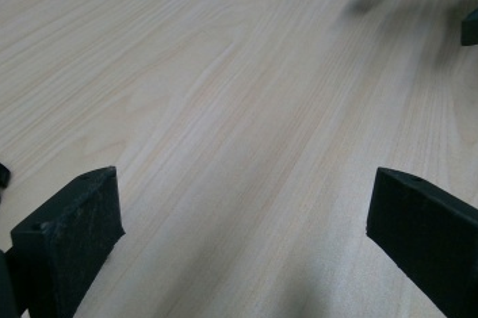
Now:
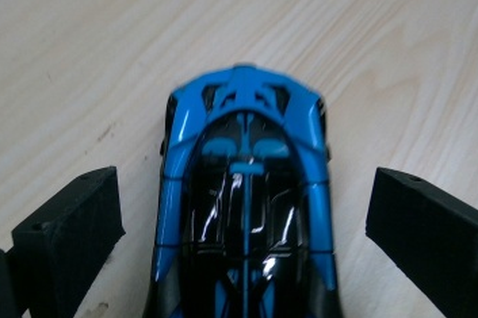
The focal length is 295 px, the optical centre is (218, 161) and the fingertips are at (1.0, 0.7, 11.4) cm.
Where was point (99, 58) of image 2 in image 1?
out of view
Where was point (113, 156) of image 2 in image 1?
out of view
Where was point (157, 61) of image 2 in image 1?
out of view
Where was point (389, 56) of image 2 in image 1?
[109, 121]
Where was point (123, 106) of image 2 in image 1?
out of view
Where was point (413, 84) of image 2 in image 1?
[121, 145]
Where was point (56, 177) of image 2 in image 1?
out of view
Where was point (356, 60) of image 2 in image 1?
[76, 128]
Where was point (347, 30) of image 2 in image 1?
[79, 101]
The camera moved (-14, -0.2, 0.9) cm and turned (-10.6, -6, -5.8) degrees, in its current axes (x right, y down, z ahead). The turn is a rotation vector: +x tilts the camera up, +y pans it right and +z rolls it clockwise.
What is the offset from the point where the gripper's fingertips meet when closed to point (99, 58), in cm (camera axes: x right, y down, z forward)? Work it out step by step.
Same point in image 1: out of view, so can't triangulate
Depth: about 17.6 cm
Right of the camera = (x - centre x) * depth / focal length = (99 - 218) * 17.6 / 295 = -7.1 cm
Down from the camera = (y - centre y) * depth / focal length = (58 - 161) * 17.6 / 295 = -6.1 cm
From the fingertips = (right, down, depth) - fingertips = (-7.1, -6.1, 17.6) - (1.0, 0.7, 11.4) = (-8.1, -6.8, 6.2) cm
Between the fingers? no
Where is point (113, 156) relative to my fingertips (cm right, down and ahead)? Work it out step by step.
Same point in image 1: out of view, so can't triangulate
Depth: about 14.8 cm
Right of the camera = (x - centre x) * depth / focal length = (113 - 218) * 14.8 / 295 = -5.3 cm
Down from the camera = (y - centre y) * depth / focal length = (156 - 161) * 14.8 / 295 = -0.3 cm
From the fingertips = (right, down, depth) - fingertips = (-5.3, -0.3, 14.8) - (1.0, 0.7, 11.4) = (-6.3, -1.0, 3.4) cm
Between the fingers? no
